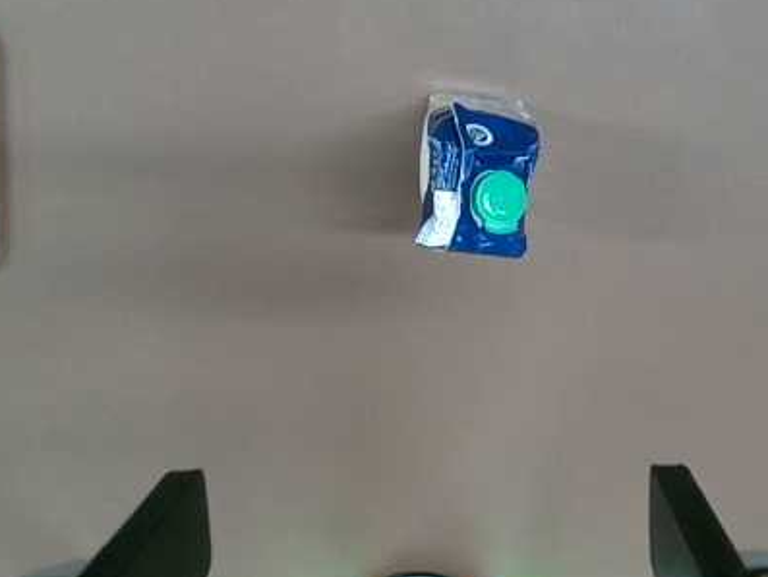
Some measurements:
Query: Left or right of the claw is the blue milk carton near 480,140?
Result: right
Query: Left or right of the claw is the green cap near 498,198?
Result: right
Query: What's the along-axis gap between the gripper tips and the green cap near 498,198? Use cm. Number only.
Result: 26.9
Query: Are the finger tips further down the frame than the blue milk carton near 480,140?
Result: Yes.
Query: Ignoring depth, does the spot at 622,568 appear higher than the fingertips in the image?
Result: No.
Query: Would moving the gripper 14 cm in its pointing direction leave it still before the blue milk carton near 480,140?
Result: Yes.
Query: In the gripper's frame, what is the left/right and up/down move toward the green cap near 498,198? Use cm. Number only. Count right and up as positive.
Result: 2.5, 3.3
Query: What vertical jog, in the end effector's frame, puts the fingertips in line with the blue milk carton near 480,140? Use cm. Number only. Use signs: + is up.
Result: 6.6
